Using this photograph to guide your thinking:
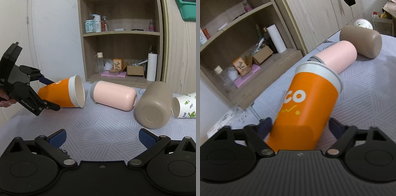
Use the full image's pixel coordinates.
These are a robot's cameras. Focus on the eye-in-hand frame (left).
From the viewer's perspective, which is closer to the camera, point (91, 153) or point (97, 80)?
point (91, 153)

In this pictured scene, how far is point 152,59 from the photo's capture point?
1.989ft

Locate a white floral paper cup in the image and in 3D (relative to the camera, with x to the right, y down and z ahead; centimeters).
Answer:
(189, 105), at (21.5, 1.4, 19.8)

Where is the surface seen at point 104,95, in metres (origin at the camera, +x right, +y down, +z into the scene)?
(0.015, -0.007, 0.282)

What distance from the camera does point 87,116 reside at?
0.899ft

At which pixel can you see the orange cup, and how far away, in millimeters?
[58, 95], 273 millimeters

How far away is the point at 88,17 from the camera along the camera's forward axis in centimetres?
64.3

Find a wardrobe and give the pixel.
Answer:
(194, 52)

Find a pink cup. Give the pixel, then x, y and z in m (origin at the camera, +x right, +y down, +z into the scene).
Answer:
(114, 95), at (0.039, -0.005, 0.269)

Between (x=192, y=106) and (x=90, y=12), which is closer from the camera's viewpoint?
(x=192, y=106)

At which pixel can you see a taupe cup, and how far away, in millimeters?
[153, 105], 186 millimeters

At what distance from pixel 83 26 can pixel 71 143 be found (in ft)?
2.30

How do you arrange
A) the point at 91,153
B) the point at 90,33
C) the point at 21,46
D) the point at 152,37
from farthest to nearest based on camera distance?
the point at 21,46
the point at 152,37
the point at 90,33
the point at 91,153

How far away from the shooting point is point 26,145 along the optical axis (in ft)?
0.21

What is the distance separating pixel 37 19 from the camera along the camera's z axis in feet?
3.29

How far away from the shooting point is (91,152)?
0.598ft

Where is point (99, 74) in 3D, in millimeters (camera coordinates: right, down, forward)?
(11, -182, 847)

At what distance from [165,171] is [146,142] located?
7.0 centimetres

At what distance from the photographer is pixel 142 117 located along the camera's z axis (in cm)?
20.9

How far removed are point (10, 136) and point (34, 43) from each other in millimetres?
1399

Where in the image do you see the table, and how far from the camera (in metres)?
(103, 123), 0.247 metres

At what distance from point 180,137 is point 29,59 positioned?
1.53 m

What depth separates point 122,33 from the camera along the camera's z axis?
1.867 ft
